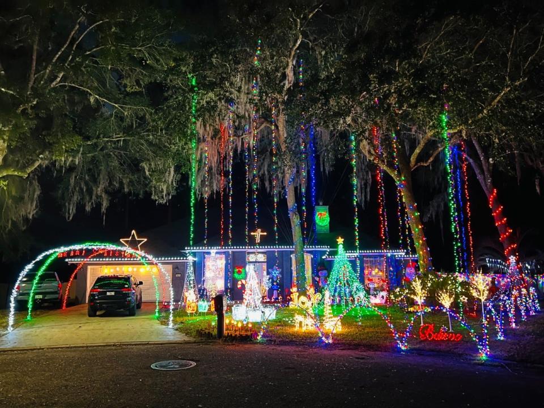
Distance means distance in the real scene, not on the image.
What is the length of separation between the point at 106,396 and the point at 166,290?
60.4 feet

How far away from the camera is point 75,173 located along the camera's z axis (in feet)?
61.8

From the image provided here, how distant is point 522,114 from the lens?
13.3 m

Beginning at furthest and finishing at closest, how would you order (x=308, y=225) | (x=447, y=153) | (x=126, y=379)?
(x=308, y=225) → (x=447, y=153) → (x=126, y=379)

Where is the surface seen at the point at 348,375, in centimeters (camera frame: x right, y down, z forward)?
(118, 263, 638)

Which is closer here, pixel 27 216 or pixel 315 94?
pixel 315 94

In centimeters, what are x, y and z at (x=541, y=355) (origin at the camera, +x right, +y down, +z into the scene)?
(505, 283, 780)

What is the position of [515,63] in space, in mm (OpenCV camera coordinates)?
(7510, -4335, 12820)

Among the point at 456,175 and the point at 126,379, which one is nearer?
the point at 126,379

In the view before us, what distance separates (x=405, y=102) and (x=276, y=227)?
11.7 metres

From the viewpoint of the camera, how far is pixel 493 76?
13.0 m

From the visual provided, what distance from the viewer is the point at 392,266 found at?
24.0m

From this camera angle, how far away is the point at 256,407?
491cm

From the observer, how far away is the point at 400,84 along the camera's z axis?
12.6m

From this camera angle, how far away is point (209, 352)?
27.4 ft

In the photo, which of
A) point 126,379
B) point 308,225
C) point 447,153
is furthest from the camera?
point 308,225

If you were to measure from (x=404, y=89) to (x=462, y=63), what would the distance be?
2.43 meters

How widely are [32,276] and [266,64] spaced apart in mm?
17217

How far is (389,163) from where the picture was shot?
57.1 feet

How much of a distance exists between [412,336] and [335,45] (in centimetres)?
994

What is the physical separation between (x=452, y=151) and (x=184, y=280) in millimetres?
14742

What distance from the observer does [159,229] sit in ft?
84.8

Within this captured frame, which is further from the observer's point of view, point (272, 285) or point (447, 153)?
point (272, 285)
